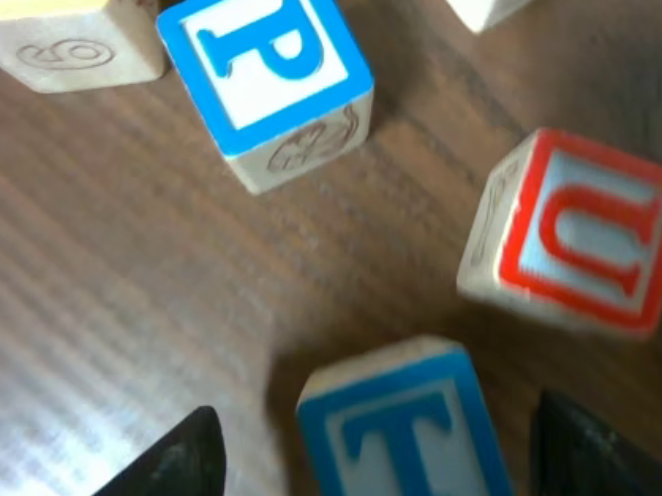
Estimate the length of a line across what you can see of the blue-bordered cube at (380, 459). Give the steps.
True span ≈ 2.9 cm
Opposite edges: (318, 480), (490, 424)
Apparent span = √((490 - 318)² + (480 - 424)²) = 181 px
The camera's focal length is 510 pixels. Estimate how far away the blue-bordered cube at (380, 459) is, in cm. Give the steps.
Depth = focal length × true span / apparent span = 510 × 2.9 / 181 = 8.2 cm
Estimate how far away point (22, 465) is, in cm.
11.1
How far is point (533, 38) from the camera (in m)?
0.12
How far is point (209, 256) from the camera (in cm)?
11.7
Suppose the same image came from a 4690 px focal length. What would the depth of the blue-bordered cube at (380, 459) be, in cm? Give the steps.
Depth = focal length × true span / apparent span = 4690 × 2.9 / 181 = 75.1 cm
